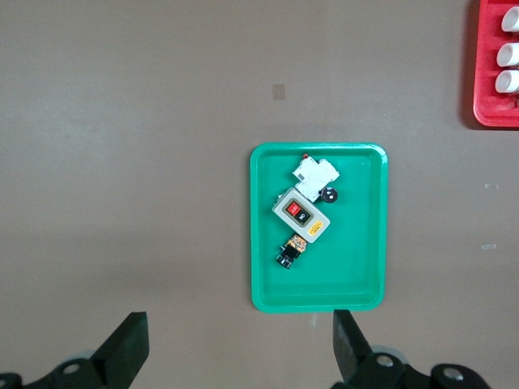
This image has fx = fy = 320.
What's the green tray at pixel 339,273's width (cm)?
26.1 centimeters
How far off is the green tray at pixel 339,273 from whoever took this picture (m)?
0.635 meters
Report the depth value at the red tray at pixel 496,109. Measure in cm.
62.0 centimeters
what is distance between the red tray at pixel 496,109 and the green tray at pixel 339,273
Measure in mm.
452 millimeters
